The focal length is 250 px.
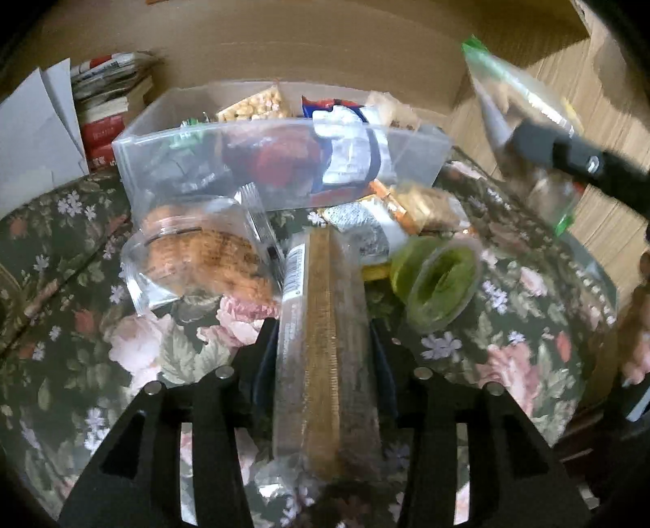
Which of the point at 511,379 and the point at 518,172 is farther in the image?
the point at 511,379

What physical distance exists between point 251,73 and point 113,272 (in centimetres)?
28.7

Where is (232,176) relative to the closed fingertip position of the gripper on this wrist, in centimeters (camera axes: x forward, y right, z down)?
(1.5, -5.9, -9.0)

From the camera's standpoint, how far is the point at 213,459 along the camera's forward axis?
1.63 inches

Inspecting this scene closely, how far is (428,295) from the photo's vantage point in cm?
11.9

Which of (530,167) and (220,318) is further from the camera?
(220,318)

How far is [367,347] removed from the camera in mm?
91

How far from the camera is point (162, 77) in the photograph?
0.198 metres

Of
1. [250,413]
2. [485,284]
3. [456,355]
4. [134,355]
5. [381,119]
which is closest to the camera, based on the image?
[250,413]

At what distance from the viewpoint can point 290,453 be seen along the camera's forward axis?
2.22 inches

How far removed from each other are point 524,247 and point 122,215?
15.38 inches

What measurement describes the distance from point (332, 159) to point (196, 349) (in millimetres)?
144

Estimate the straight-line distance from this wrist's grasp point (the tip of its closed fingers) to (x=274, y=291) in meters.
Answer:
0.033

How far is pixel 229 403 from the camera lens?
66mm

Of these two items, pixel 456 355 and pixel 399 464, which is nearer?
pixel 399 464

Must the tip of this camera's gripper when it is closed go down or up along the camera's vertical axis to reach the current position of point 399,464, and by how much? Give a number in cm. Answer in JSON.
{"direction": "down", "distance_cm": 5.7}

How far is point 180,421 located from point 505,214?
362 mm

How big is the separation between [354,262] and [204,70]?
31.1 cm

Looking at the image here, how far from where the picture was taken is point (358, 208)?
0.159 m

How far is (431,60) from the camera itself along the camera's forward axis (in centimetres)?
29.0

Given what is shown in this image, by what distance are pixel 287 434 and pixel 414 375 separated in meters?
0.045

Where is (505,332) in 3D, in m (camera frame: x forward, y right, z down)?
(0.139, 0.126, 0.049)

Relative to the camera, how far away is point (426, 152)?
0.585 ft

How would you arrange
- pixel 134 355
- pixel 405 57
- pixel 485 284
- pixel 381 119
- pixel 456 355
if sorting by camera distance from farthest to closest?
pixel 405 57 > pixel 381 119 > pixel 485 284 > pixel 456 355 > pixel 134 355

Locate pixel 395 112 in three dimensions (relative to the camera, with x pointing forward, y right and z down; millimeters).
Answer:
(196, 65, -139)

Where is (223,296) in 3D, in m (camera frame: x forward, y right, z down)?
(0.131, -0.057, 0.019)

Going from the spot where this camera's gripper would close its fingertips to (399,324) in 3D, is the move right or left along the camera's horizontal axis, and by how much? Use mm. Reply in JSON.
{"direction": "right", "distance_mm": 42}
